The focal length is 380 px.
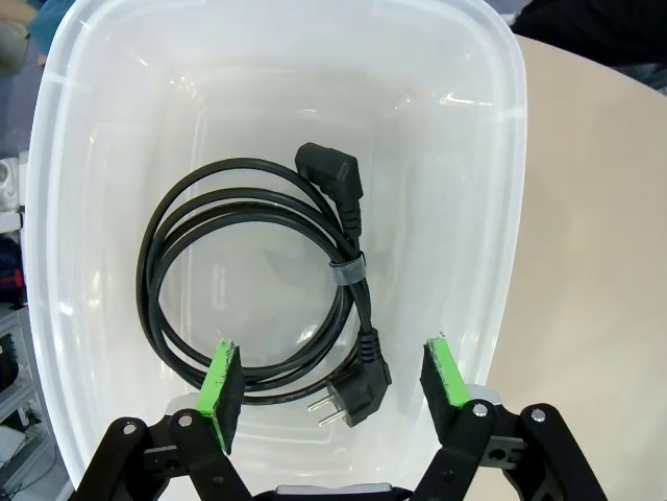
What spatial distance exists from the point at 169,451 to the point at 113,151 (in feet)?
0.546

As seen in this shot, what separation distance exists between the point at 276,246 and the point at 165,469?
0.560 ft

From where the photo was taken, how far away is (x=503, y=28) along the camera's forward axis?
0.123 metres

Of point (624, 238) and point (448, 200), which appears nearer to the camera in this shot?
point (448, 200)

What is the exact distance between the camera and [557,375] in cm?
28.8

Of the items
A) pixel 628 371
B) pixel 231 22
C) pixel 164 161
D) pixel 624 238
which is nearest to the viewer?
pixel 231 22

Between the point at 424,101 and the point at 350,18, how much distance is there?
7.8 cm

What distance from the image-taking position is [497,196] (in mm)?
145

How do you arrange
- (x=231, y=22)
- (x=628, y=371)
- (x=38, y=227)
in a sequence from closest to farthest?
(x=38, y=227), (x=231, y=22), (x=628, y=371)

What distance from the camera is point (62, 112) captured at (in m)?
0.129

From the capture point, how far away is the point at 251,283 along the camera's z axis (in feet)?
0.821

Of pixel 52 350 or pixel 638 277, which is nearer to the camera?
pixel 52 350

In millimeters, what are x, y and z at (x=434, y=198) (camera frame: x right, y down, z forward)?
(59, -34, 211)

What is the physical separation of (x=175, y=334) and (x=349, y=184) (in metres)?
0.151

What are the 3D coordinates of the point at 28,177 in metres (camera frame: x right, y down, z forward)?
(-0.133, -0.035, 0.125)

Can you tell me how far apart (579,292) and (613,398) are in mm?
148

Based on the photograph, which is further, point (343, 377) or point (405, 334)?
point (405, 334)

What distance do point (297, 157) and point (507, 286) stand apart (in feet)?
0.435

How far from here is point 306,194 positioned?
21.5 centimetres

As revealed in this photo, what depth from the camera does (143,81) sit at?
191 mm

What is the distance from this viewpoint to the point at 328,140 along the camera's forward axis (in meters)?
0.233

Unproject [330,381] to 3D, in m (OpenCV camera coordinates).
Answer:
(-0.001, 0.080, 0.236)

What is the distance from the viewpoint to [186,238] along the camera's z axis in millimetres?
215
